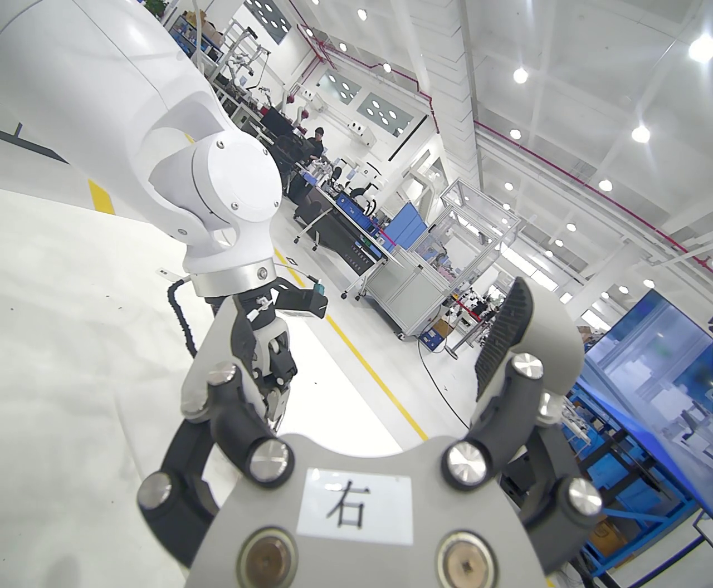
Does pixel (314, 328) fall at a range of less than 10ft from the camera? yep
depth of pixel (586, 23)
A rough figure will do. about 8ft
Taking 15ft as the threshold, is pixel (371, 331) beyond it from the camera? nope
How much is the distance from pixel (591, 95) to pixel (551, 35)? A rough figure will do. about 3ft
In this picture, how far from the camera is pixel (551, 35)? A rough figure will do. about 9ft
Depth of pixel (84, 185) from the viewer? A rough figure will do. about 5ft
